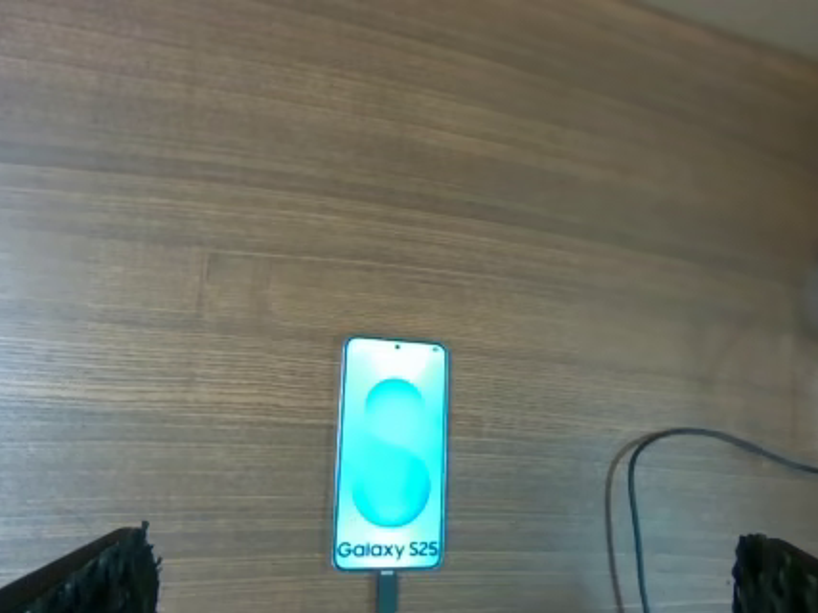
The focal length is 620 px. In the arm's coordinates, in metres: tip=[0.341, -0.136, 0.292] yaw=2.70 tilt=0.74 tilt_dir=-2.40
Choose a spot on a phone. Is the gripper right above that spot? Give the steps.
Phone: pixel (389, 506)
Spot straight below the gripper: (286, 503)
Offset right in the image ≈ 0.063 m
Offset up in the image ≈ -0.001 m
Image right, in the arm's axes = (cos(yaw), sin(yaw)) = (cos(2.70), sin(2.70)) = (-0.904, 0.427)
Image up, in the arm's axes = (-sin(yaw), cos(yaw)) = (-0.427, -0.904)
Move = offset right × image right + offset up × image up = 0.063 × (-0.904, 0.427) + (-0.001) × (-0.427, -0.904) = (-0.057, 0.028) m
New position = tip + move = (0.341, -0.136) + (-0.057, 0.028) = (0.284, -0.108) m
Length of the move = √((-0.057)² + 0.028²) = 0.064 m
Lined up (within 0.02 m)? 0.064 ≥ 0.02, so no
